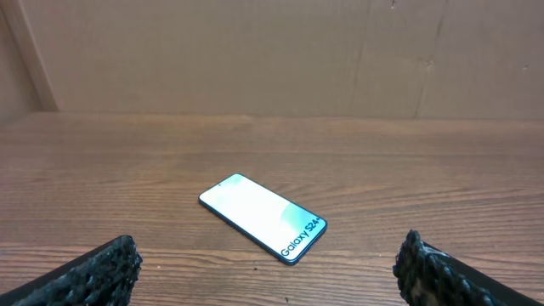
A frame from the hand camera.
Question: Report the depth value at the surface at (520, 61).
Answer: 0.561 m

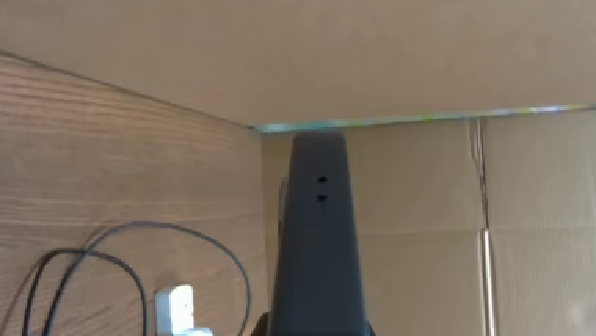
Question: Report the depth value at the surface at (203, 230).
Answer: 0.828 m

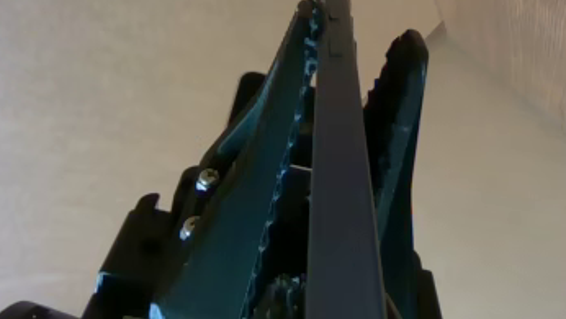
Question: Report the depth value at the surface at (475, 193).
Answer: 0.935 m

